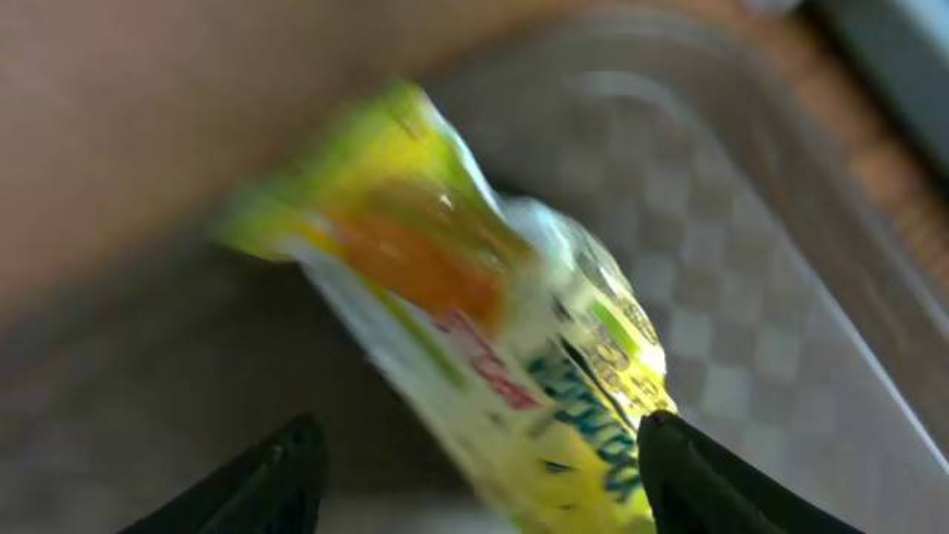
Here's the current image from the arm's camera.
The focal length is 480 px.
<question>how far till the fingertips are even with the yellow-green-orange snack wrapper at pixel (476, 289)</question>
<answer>about 0.018 m</answer>
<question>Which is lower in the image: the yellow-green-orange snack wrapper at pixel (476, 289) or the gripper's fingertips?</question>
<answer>the gripper's fingertips</answer>
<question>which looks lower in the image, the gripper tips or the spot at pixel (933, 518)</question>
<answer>the spot at pixel (933, 518)</answer>
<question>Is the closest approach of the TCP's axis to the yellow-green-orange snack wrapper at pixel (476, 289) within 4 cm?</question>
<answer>yes</answer>
